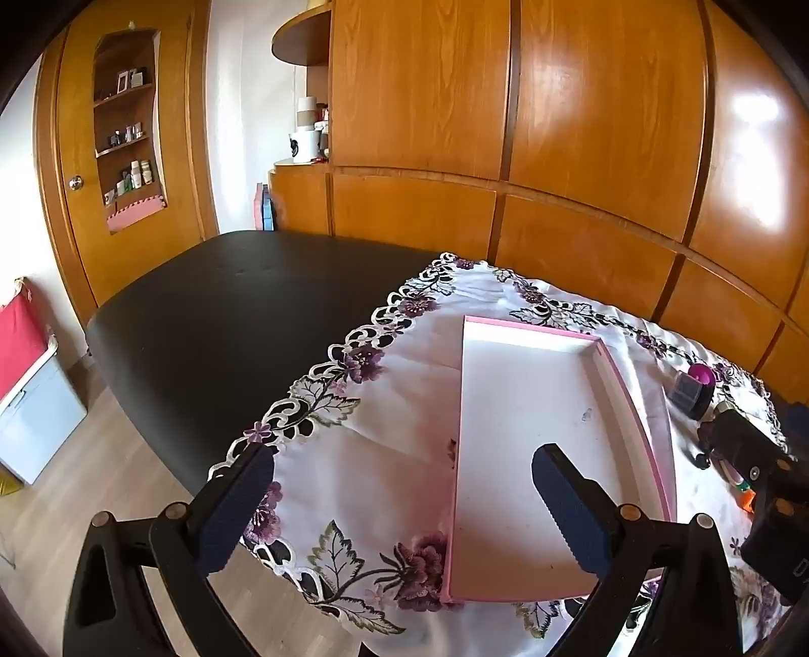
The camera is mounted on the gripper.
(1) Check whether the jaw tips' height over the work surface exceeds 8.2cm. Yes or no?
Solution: Yes.
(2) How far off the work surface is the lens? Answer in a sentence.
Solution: The camera is 23.0cm above the work surface.
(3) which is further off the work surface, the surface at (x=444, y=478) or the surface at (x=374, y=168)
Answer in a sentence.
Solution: Of the surface at (x=444, y=478) and the surface at (x=374, y=168), the surface at (x=374, y=168) is higher.
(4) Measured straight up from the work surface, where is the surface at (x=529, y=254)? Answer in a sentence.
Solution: Relative to the work surface, the height of the surface at (x=529, y=254) is 2.9cm.
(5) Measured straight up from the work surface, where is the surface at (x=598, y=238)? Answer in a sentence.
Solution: Measured up from the work surface, the surface at (x=598, y=238) is at 10.1cm.
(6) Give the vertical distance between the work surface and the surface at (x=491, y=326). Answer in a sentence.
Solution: The surface at (x=491, y=326) is 2.4cm above the work surface.
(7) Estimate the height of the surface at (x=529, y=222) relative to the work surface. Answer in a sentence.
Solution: Relative to the work surface, the height of the surface at (x=529, y=222) is 9.3cm.
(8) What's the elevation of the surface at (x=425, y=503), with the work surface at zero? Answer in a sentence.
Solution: Relative to the work surface, the height of the surface at (x=425, y=503) is 0.0cm.
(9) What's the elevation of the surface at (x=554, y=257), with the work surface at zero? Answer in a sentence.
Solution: Measured up from the work surface, the surface at (x=554, y=257) is at 3.7cm.
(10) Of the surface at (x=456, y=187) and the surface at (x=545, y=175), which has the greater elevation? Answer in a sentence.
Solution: Of the surface at (x=456, y=187) and the surface at (x=545, y=175), the surface at (x=545, y=175) is higher.
